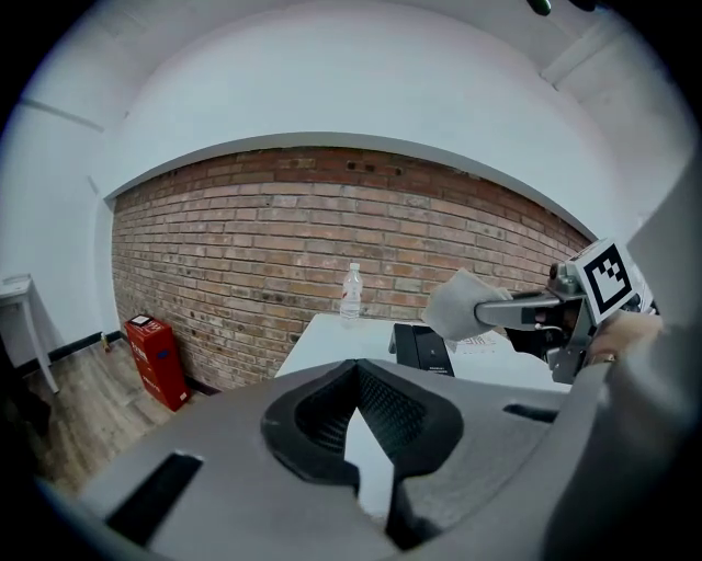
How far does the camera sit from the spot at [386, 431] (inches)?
2.8 in
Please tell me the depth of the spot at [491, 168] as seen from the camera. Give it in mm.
460 mm
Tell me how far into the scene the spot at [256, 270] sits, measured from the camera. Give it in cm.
66.6 cm
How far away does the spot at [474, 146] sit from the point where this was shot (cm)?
44.3 cm
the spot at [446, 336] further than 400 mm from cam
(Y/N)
N
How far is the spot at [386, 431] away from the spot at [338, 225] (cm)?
64.5 cm
